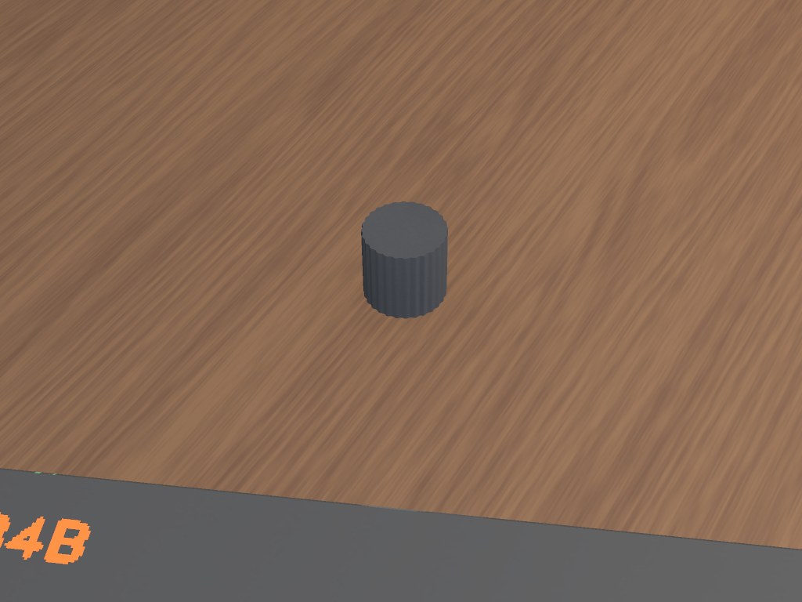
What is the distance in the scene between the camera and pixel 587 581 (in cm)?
16.5

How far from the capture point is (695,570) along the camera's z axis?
166 mm

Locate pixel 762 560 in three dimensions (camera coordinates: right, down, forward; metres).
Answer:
(0.044, 0.031, 0.167)

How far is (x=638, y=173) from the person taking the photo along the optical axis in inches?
18.72

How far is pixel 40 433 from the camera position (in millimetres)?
394

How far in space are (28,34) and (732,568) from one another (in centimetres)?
44.0

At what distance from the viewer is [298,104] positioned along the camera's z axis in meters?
0.506

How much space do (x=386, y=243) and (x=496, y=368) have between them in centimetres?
5.0

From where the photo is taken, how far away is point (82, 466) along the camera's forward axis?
1.264ft

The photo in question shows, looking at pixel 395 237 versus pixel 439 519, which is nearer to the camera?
pixel 439 519

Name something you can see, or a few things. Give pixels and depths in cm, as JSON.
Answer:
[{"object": "cap", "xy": [404, 259], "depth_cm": 40.8}]

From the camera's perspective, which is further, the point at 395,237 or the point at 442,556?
the point at 395,237

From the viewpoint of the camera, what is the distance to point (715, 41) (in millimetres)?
533

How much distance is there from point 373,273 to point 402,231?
0.016 metres

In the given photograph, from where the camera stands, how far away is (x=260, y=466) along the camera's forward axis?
38.5 cm

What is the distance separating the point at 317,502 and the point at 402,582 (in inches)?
0.64

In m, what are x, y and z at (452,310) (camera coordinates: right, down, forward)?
(0.016, 0.003, 0.428)

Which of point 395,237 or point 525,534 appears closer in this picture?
point 525,534
